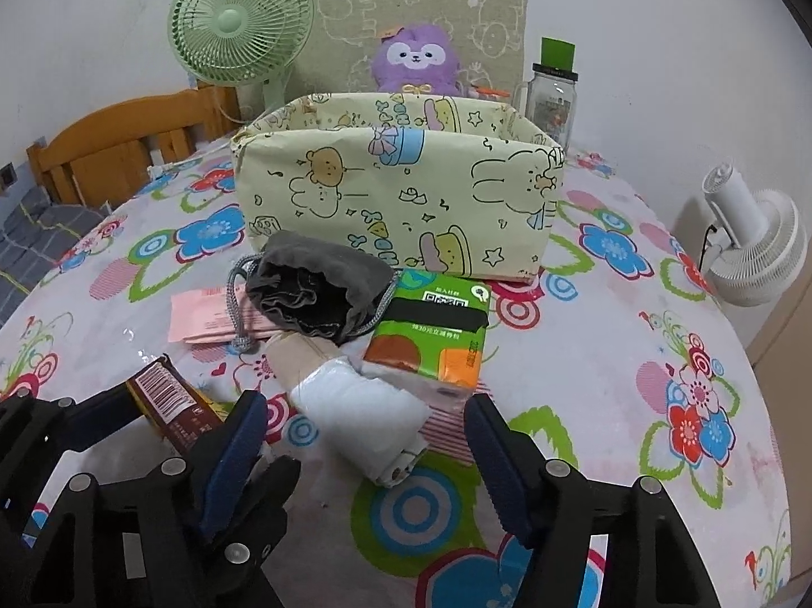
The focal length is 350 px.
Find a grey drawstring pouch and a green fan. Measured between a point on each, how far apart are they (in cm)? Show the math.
Grey drawstring pouch: pixel (316, 288), depth ~ 16.8 cm
Green fan: pixel (217, 47), depth ~ 33.7 cm
Difference across the image ~ 38.9 cm
Depth difference = 33.7 - 16.8 = 16.9 cm
Distance = sqrt(difference across the image**2 + depth difference**2) = sqrt(38.9**2 + 16.9**2) = 42.4 cm
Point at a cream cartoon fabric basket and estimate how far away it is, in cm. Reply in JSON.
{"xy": [425, 182], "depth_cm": 17.6}
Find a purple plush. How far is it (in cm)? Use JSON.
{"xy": [416, 60], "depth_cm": 42.1}
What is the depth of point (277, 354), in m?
0.172
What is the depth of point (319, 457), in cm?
14.4
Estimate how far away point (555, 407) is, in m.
0.154
